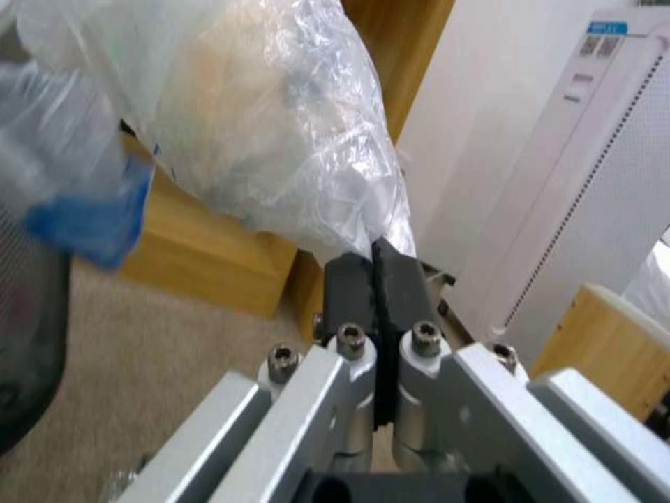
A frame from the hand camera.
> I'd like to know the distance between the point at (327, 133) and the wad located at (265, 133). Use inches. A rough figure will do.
1
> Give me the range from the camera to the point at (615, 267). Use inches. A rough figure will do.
58
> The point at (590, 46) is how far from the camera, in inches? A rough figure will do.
51
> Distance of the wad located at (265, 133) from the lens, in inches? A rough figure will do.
5
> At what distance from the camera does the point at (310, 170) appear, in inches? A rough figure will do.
5
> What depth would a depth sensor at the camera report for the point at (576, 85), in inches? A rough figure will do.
51
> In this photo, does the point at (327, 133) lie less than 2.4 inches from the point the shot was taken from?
nope
